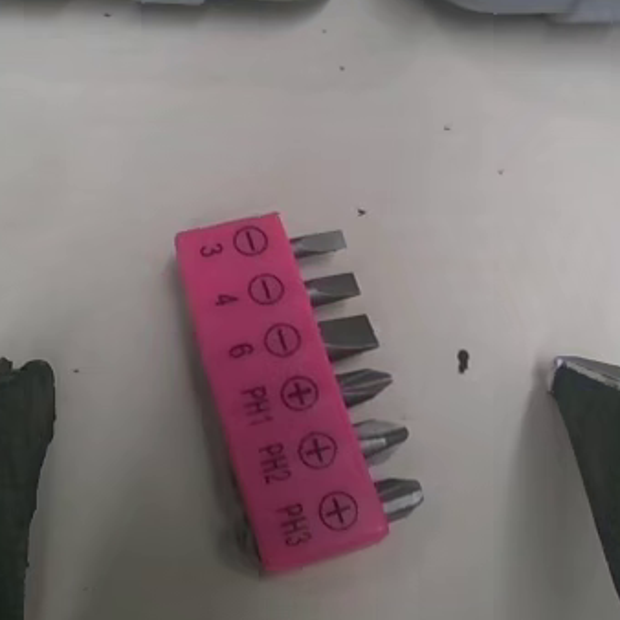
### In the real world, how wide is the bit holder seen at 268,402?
Looks like 15 mm.

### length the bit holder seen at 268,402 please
Maybe 46 mm.

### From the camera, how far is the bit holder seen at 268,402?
Somewhere near 89 mm.

